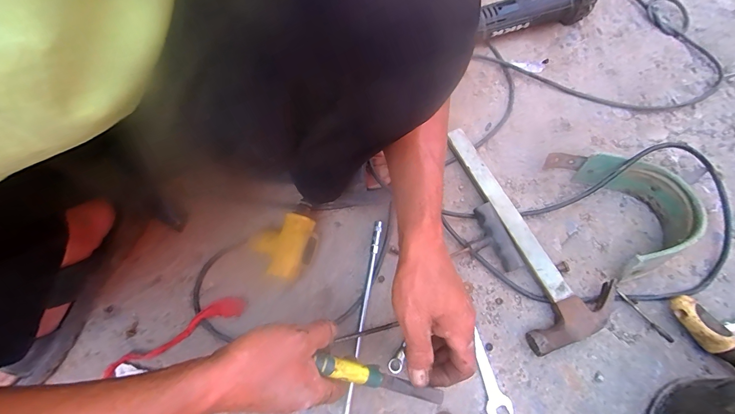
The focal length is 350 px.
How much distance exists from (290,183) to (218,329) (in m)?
0.23

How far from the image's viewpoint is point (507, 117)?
0.59m

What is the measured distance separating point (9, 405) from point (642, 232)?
0.67m

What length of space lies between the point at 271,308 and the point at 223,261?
94 mm

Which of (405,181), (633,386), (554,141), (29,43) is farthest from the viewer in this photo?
(554,141)

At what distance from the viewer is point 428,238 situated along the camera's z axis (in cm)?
33.6

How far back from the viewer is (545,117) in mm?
595

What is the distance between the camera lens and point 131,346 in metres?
0.46

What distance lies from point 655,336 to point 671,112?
0.38 meters

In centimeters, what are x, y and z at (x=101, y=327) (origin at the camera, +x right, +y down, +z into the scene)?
(-35.3, 16.0, 46.6)

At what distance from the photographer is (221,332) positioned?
1.505 ft

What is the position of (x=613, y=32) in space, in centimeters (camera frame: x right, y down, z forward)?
(47.6, -33.8, 68.0)

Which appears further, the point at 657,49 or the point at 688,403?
the point at 657,49

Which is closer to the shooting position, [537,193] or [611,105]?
[537,193]

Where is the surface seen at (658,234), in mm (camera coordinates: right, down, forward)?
(400, 37, 483)

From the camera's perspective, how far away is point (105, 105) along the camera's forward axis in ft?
0.63

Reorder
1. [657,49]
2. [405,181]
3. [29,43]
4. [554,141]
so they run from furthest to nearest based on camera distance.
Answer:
[657,49], [554,141], [405,181], [29,43]

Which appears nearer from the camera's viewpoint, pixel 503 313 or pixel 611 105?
pixel 503 313

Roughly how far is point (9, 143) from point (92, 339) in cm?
37.6

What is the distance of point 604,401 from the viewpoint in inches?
15.65

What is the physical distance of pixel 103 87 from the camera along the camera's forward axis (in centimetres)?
18.0

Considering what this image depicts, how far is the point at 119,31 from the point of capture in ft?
0.53

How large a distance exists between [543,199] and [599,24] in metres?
0.43
